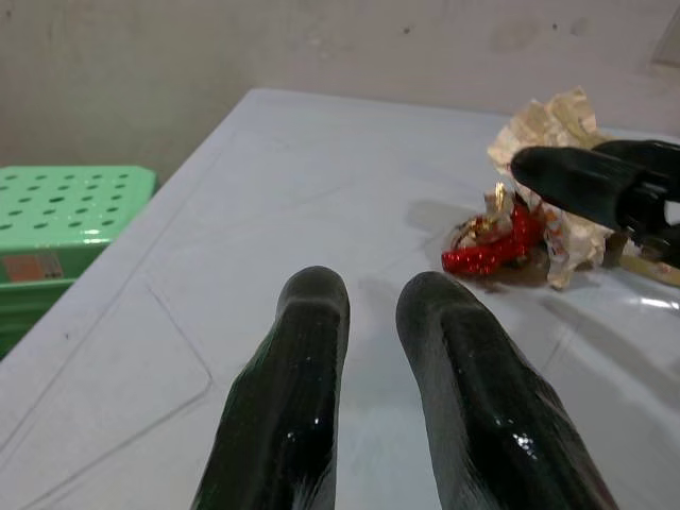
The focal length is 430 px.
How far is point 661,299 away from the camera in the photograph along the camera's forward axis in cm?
30.3

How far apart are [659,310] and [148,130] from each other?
2.800 ft

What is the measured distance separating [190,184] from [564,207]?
29.7 cm

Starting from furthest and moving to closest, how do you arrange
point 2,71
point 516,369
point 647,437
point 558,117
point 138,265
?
1. point 2,71
2. point 558,117
3. point 138,265
4. point 647,437
5. point 516,369

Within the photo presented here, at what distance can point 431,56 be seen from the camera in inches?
32.82

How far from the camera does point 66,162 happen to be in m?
0.86

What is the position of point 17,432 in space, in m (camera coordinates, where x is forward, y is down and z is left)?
(0.167, 0.070, 0.127)

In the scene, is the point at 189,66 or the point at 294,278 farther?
the point at 189,66

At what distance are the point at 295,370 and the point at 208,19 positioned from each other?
2.884 feet

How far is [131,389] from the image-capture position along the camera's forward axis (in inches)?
7.47

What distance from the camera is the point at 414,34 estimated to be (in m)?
0.82

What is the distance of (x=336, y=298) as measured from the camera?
88 mm

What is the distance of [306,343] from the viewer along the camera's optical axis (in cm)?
6.7

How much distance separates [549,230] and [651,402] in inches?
4.52

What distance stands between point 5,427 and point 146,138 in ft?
2.55

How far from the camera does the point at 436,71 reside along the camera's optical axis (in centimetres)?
84.3

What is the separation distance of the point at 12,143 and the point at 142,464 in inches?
37.06

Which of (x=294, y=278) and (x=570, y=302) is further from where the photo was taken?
(x=570, y=302)

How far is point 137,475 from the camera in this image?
0.16 metres

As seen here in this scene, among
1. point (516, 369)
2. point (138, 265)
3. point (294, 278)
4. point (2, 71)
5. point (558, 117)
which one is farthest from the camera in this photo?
point (2, 71)

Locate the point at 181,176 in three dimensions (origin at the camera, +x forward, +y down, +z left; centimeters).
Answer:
(39.2, -7.0, 14.9)

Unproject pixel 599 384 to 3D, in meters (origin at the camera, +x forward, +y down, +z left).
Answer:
(0.225, 0.069, -0.134)
